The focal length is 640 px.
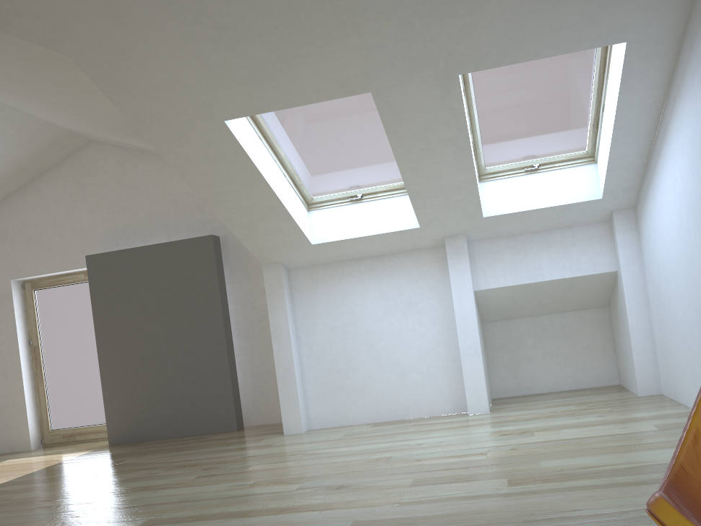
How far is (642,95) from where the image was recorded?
443cm

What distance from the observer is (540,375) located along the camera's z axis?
22.2 ft

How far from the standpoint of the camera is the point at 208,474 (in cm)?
484

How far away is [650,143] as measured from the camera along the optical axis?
4900 millimetres

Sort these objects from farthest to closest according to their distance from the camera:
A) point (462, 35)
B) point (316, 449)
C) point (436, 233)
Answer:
point (436, 233) > point (316, 449) > point (462, 35)

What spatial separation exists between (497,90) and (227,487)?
11.4 feet

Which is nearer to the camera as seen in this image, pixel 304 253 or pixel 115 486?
pixel 115 486

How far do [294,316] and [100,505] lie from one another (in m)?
2.77

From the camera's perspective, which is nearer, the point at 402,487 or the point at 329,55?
the point at 402,487

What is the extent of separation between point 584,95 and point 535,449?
276 centimetres

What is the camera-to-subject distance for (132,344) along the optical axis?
7.61m

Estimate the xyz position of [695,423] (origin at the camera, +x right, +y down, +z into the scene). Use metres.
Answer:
(0.89, 0.41, 1.56)

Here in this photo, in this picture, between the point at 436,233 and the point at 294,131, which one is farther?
the point at 436,233

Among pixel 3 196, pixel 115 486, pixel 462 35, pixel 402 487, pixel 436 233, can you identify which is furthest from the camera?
pixel 3 196

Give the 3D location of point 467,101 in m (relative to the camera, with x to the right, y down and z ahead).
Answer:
(0.91, -1.24, 4.99)

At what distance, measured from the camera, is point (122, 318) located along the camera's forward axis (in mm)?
7664

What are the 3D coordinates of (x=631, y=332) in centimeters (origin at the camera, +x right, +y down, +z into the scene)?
(256, 62, 564)

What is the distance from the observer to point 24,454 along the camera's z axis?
7.83 metres

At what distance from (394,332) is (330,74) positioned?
2892 millimetres

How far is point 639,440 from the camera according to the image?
3.85 metres

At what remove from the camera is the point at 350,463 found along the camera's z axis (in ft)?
14.6

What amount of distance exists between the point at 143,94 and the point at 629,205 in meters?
4.11

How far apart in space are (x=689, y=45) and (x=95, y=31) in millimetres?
3508
